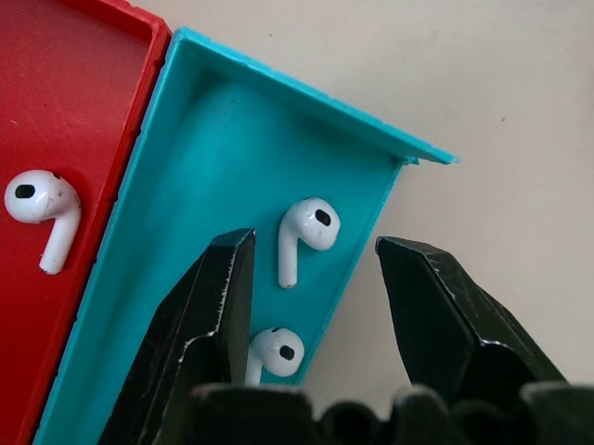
[request] Depth reading at the spot at 314,343?
[reply] about 12.3 cm
[request] The earbuds at 303,233 from the spot at 217,67, distance?
[reply] about 5.1 cm
[request] In the actual world, the spot at 164,205 is how far from the spot at 226,260?
[reply] about 4.0 cm
[request] How far is it from the spot at 214,62 over to the spot at 314,343?
[reply] about 9.1 cm
